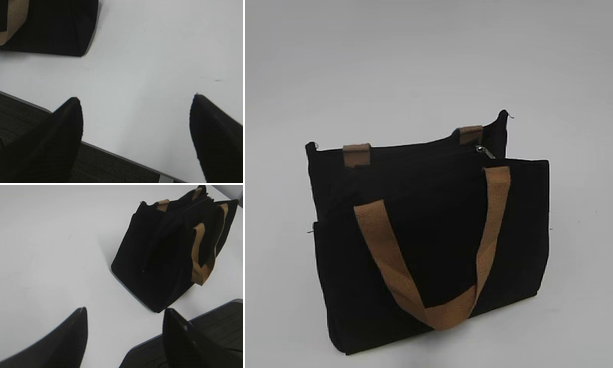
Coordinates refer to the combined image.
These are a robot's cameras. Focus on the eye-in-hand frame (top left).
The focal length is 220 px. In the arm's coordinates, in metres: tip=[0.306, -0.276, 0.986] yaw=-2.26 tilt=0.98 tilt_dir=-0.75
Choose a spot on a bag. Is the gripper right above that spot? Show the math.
Bag: at (54, 19)
Going straight down, the gripper lands at: (124, 167)
Error right in the picture ≈ -0.106 m
Error up in the picture ≈ 0.187 m
Picture right, in the arm's axes = (cos(yaw), sin(yaw)) = (cos(-2.26), sin(-2.26)) = (-0.636, -0.772)
Picture up, in the arm's axes = (-sin(yaw), cos(yaw)) = (0.772, -0.636)
Move = error right * picture right + error up * picture up = -0.106 * (-0.636, -0.772) + 0.187 * (0.772, -0.636) = (0.212, -0.037) m
Goal = tip + move = (0.306, -0.276) + (0.212, -0.037) = (0.518, -0.313) m
Length of the move = sqrt(0.212^2 + (-0.037)^2) = 0.215 m
Lined up (within 0.02 m)? 0.215 >= 0.02, so no
